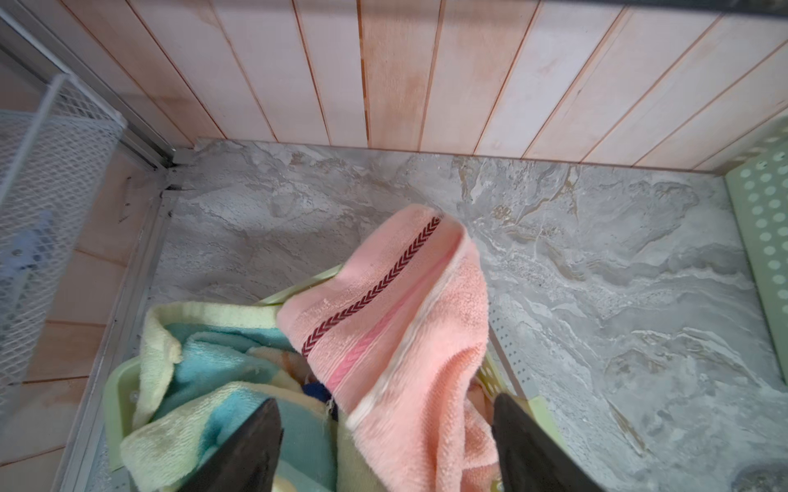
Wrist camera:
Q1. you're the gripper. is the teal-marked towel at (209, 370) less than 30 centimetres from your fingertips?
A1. Yes.

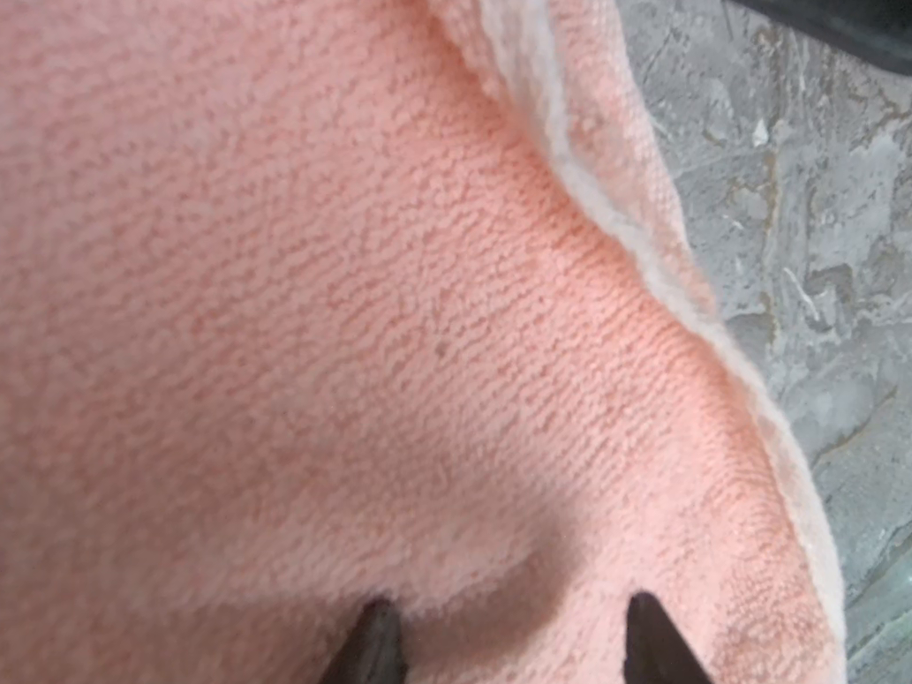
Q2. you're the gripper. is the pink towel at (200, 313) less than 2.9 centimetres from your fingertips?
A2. No.

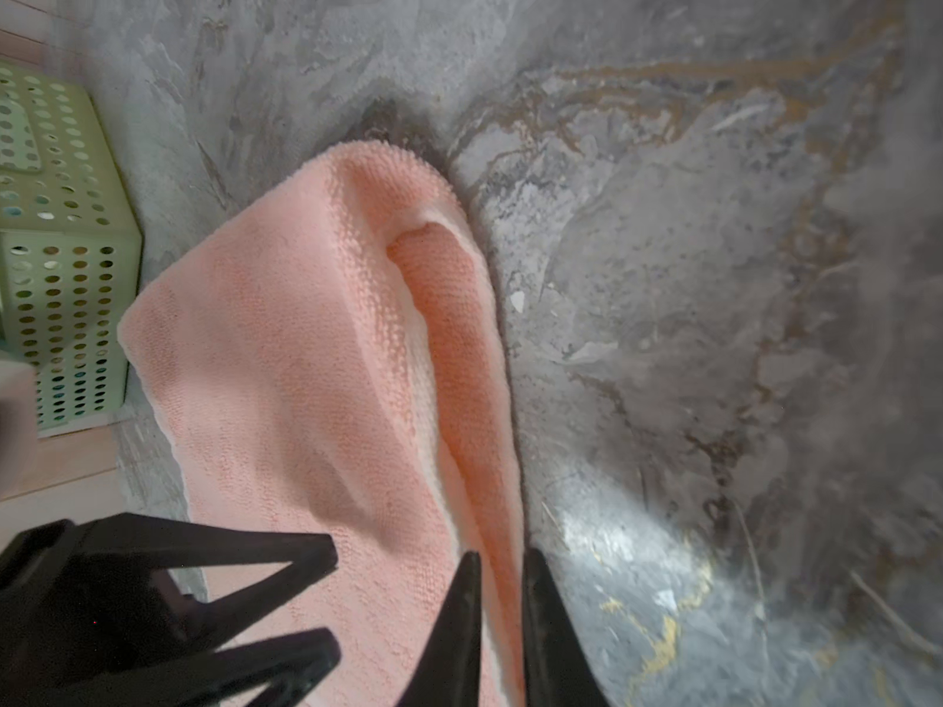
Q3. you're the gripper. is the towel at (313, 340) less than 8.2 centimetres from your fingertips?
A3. No.

